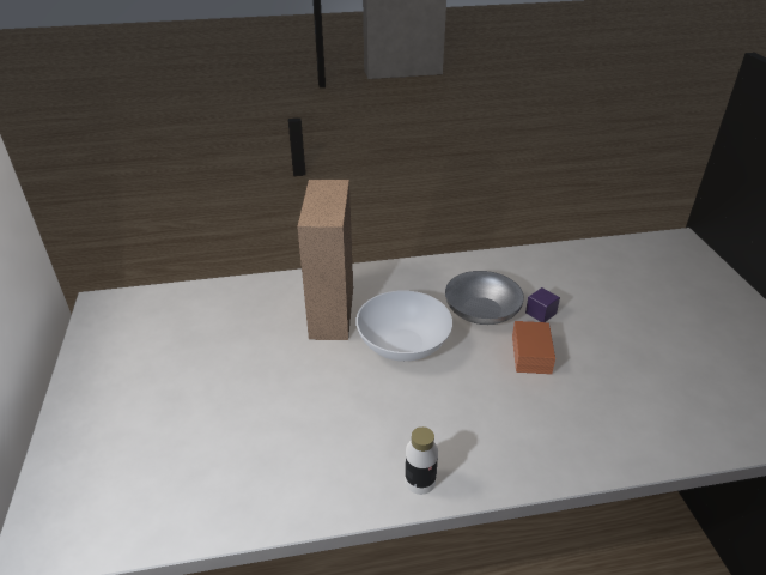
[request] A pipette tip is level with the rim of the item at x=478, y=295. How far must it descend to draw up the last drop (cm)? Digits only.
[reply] 3.7
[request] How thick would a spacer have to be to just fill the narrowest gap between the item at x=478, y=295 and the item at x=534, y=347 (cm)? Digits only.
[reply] 1.4
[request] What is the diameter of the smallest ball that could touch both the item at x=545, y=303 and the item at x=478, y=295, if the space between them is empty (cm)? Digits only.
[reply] 0.8
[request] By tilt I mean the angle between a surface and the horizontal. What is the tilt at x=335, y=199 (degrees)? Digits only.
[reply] 0
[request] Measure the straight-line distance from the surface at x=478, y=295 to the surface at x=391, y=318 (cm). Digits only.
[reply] 18.4
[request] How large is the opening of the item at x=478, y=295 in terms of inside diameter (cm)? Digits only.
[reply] 14.0
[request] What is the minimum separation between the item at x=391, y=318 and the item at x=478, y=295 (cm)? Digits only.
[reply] 2.5
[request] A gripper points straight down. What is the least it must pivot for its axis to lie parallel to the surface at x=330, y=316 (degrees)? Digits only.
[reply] 0
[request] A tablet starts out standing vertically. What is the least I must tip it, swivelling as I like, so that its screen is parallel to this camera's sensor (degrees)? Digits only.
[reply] 38
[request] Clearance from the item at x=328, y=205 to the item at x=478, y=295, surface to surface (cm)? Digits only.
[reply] 17.3
